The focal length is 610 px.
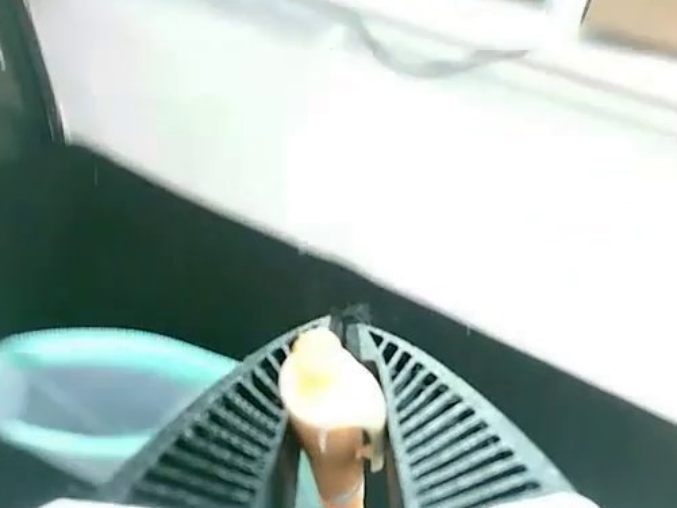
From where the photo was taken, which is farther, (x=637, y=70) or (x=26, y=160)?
(x=26, y=160)

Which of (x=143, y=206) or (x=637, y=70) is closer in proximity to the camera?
(x=637, y=70)

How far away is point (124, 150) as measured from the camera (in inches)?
29.89

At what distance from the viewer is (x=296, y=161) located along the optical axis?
607 millimetres

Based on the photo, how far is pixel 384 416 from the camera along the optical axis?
0.339 feet

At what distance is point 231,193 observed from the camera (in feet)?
2.254

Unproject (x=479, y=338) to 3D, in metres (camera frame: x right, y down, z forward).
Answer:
(0.127, 0.076, 0.542)

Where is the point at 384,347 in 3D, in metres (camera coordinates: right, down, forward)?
(0.009, 0.019, 0.121)

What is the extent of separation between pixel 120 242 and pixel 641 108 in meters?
0.469

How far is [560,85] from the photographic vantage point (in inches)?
16.42

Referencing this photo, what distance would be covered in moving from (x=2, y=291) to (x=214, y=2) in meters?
0.311

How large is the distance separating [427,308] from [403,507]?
19.09 inches

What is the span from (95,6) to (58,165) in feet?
0.567

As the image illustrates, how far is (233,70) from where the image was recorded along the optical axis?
58.4 cm

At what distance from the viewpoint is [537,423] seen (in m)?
0.477

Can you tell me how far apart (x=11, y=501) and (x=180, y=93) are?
0.404 metres

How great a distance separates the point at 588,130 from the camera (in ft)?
1.396

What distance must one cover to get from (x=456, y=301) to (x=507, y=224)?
0.106 m

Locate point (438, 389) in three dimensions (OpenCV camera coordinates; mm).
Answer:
(18, 24, 107)

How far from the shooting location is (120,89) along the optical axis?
700mm

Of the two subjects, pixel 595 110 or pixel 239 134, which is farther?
pixel 239 134
